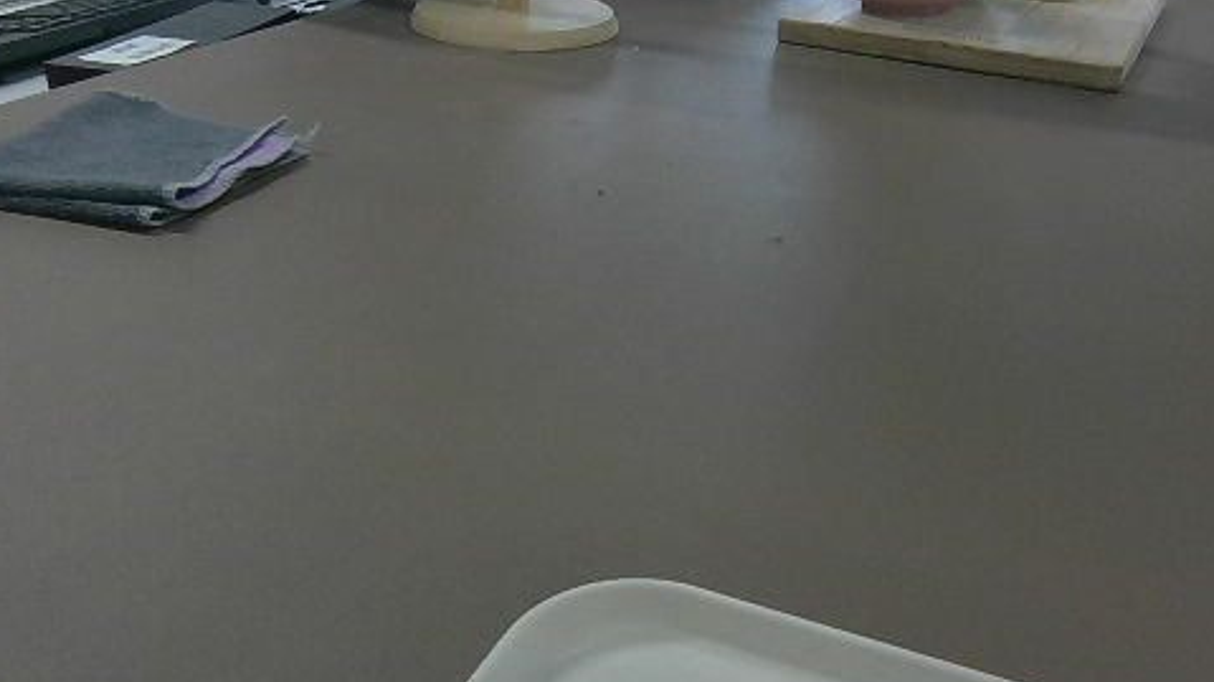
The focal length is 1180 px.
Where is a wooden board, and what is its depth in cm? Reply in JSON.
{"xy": [1083, 41], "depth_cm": 81.7}
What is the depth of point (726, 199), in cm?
56.2
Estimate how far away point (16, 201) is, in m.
0.51
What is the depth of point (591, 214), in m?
0.54
